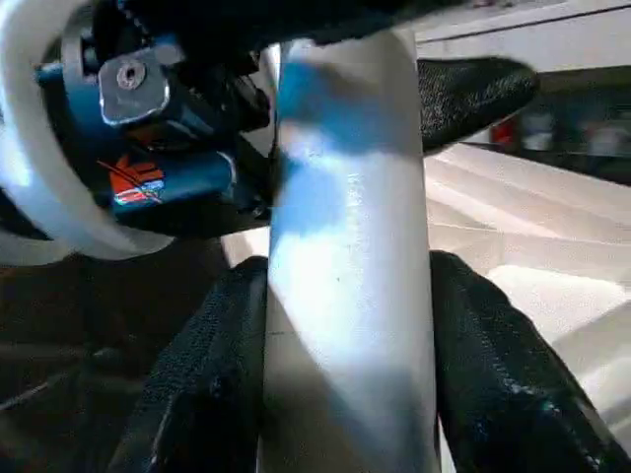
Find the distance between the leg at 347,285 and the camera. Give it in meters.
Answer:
Somewhere near 0.079 m.
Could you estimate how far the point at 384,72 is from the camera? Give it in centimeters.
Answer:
The point at 384,72 sits about 9.2 cm away.
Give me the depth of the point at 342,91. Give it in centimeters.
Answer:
Maybe 9.1 cm.
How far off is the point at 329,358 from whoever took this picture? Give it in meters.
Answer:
0.076 m or so.
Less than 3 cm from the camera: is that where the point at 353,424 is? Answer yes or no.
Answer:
no
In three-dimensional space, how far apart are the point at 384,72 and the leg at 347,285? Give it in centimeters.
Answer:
Roughly 5.2 cm in a straight line.
